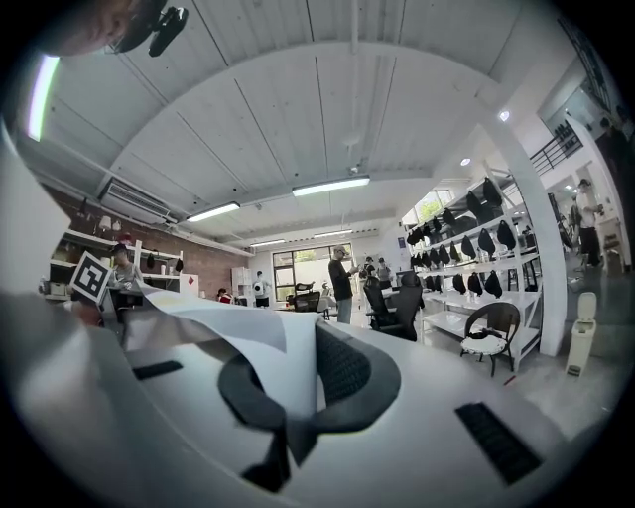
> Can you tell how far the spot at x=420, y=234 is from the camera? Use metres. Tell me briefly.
From the viewpoint of this photo, the spot at x=420, y=234 is 2.244 m away.
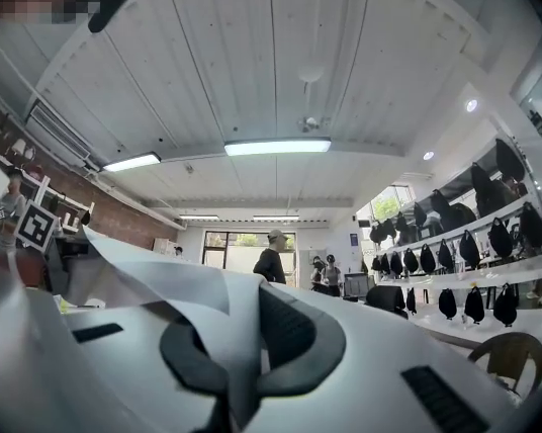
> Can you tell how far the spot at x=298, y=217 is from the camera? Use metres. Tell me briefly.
From the viewpoint of this photo, the spot at x=298, y=217 is 3.855 m away.
